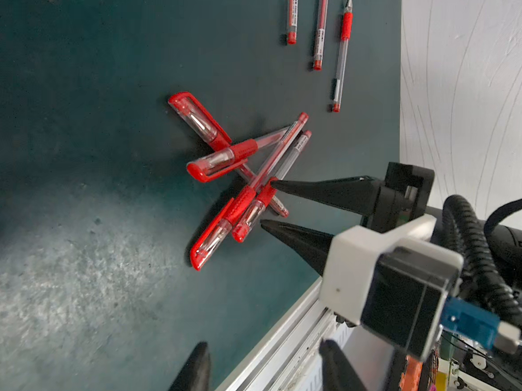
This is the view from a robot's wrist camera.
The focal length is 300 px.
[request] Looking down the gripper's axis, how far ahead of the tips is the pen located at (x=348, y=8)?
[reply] 356 mm
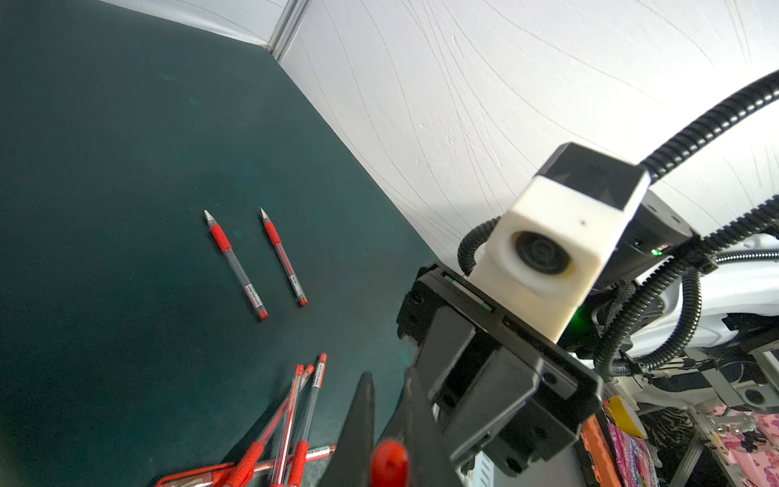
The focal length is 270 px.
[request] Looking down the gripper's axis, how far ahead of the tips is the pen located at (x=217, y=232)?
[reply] 212 mm
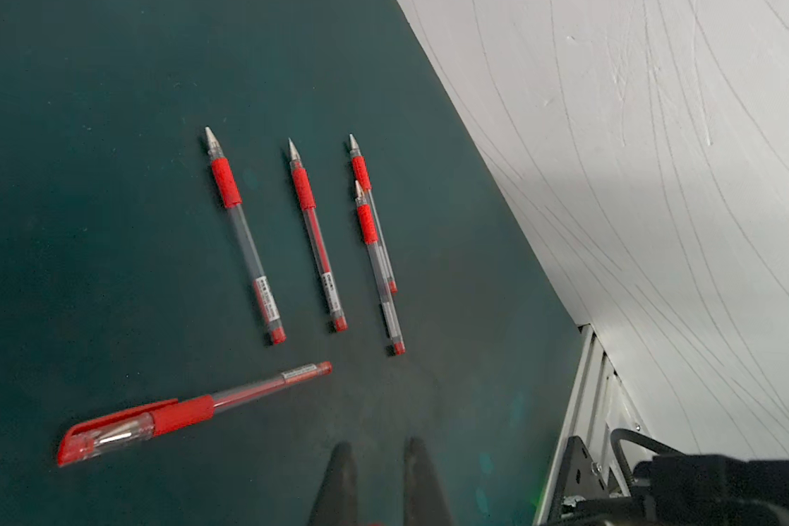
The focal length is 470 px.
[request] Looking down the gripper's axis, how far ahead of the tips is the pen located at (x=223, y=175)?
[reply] 209 mm
